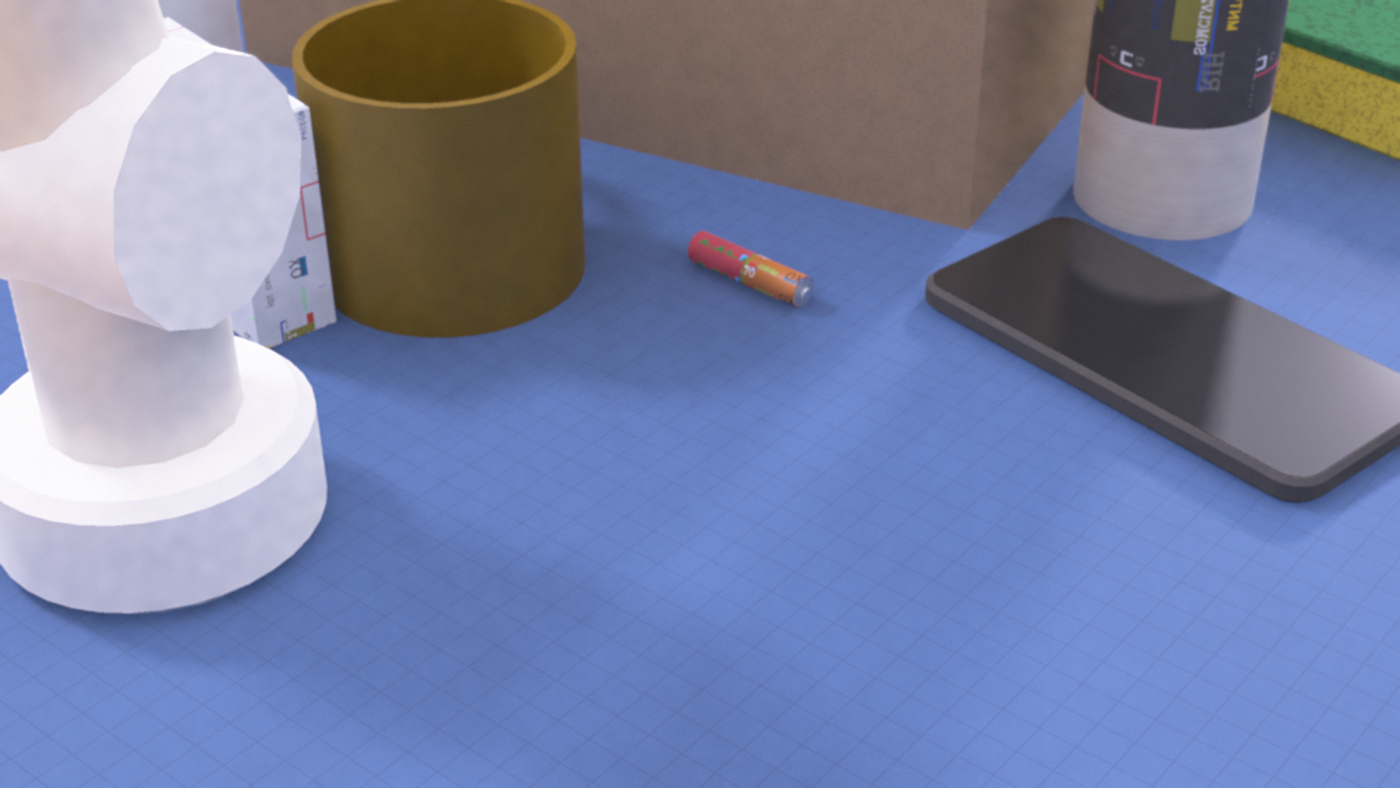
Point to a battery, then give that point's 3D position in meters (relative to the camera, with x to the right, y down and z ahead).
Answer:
(751, 269), at (0.016, -0.039, 0.604)

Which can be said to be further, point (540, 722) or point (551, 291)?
point (551, 291)

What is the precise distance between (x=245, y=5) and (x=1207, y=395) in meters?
0.40

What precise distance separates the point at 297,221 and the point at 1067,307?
23.1 centimetres

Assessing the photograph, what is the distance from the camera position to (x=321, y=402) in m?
0.56

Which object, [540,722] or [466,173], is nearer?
[540,722]

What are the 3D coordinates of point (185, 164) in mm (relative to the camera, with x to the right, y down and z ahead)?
(-114, -51, 430)

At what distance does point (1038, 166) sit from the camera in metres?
0.68

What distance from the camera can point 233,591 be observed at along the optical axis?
48.6cm

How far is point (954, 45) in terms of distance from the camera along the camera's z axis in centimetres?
60.9

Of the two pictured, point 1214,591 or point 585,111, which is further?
point 585,111

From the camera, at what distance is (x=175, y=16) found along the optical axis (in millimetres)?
640

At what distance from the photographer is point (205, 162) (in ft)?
1.43

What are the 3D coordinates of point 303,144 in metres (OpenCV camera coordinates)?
(-0.114, -0.072, 0.558)

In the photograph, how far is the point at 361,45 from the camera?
60.9cm

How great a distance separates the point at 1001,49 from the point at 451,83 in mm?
178

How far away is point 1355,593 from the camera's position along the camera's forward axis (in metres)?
0.49

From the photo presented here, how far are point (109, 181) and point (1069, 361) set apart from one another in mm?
278
